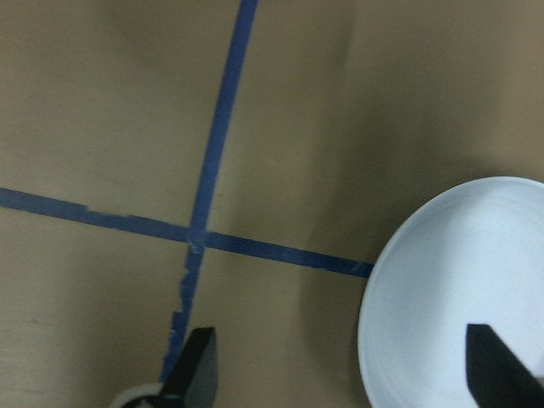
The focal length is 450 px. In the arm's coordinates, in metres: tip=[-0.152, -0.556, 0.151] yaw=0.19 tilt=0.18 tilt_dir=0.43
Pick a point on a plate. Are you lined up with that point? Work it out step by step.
Plate: at (501, 253)
Going straight down, the gripper lands at: (284, 248)
Offset right in the picture ≈ 0.164 m
Offset up in the picture ≈ -0.011 m
Picture right, in the arm's axes = (cos(yaw), sin(yaw)) = (cos(0.19), sin(0.19)) = (0.982, 0.189)
Picture up, in the arm's axes = (-sin(yaw), cos(yaw)) = (-0.189, 0.982)
Move = offset right · picture right + offset up · picture up = 0.164 · (0.982, 0.189) + (-0.011) · (-0.189, 0.982) = (0.163, 0.020) m
Target = tip + move = (-0.152, -0.556) + (0.163, 0.020) = (0.011, -0.536) m
Distance to move = √(0.163² + 0.020²) = 0.164 m
Lined up (within 0.02 m)? 0.164 ≥ 0.02, so no
